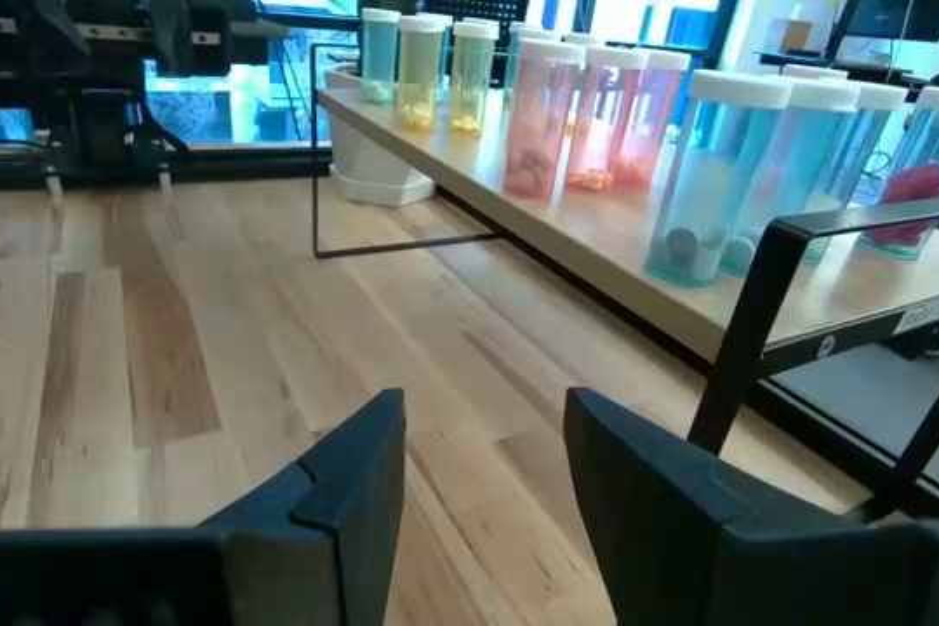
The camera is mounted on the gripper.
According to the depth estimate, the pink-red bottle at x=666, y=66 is 0.25 meters from the camera.
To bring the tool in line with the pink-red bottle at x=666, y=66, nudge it right.
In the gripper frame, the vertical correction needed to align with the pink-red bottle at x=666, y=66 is 0.07 meters up.
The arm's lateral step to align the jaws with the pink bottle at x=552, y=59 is 0.03 meters to the right.
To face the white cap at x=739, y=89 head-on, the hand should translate 0.07 meters to the right and 0.06 meters up.
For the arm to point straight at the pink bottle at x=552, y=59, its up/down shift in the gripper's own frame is 0.07 meters up.
